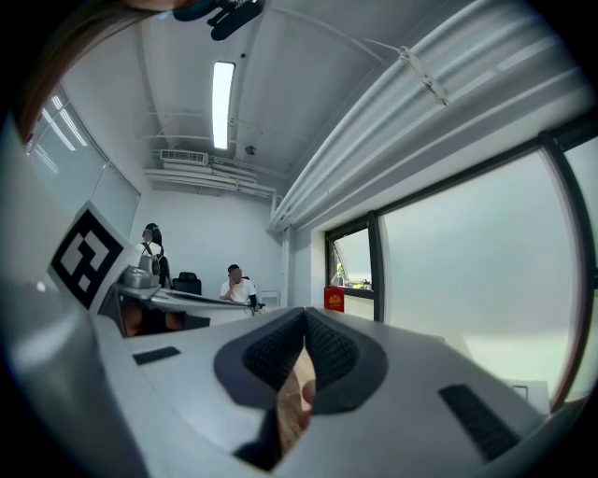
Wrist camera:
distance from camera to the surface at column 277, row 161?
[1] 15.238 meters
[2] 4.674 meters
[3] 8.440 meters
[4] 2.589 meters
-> [4] 2.589 meters
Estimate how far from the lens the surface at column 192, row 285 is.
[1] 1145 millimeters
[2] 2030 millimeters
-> [2] 2030 millimeters
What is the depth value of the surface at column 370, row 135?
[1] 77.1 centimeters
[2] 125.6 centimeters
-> [1] 77.1 centimeters
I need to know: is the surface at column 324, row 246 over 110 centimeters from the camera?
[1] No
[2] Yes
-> [2] Yes
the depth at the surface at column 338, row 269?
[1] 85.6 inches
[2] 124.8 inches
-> [1] 85.6 inches
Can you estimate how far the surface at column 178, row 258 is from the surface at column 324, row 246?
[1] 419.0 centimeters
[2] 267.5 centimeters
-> [2] 267.5 centimeters
